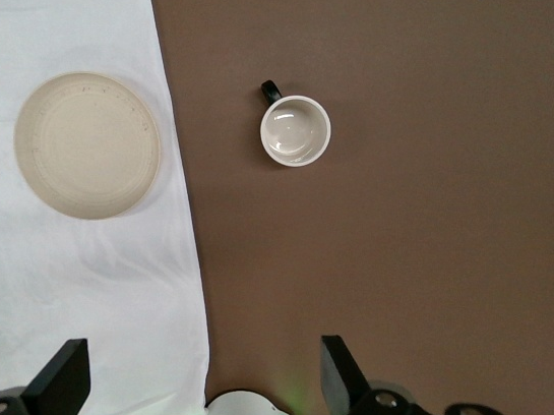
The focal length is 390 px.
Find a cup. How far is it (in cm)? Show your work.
Location: (295, 125)
Edge pixels: (294, 166), (296, 96)
Apparent span = sqrt((296 - 294)^2 + (166 - 96)^2) = 70 px
Physical span: about 10.4 cm
Distance = focal length * physical span / apparent span = 390 * 10.4 / 70 = 57.9 cm
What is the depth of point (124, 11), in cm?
58.0
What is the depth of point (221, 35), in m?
0.586
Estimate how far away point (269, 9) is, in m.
0.577
